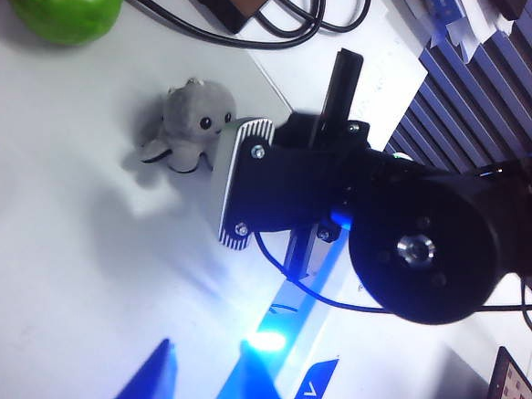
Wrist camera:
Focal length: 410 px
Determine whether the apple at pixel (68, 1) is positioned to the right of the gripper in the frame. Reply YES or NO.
NO
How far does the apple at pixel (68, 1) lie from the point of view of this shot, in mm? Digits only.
276
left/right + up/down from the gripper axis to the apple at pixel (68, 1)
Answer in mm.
left 112, up 50
